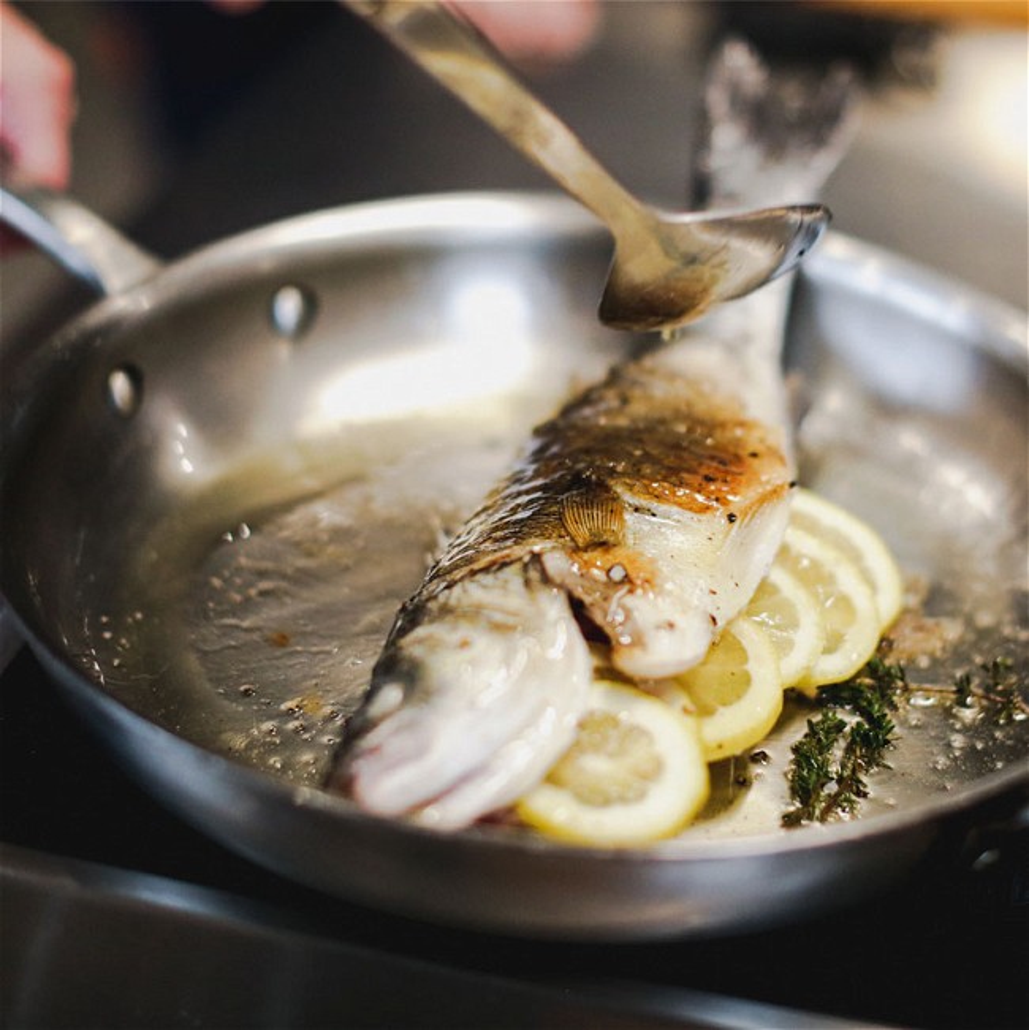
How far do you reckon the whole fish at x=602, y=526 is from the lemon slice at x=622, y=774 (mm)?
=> 92 mm
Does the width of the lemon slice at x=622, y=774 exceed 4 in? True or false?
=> false
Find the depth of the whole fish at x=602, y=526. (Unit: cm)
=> 55.6 cm
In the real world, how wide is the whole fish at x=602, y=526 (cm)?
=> 8.4 cm
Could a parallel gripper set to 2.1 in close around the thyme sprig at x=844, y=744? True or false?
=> true
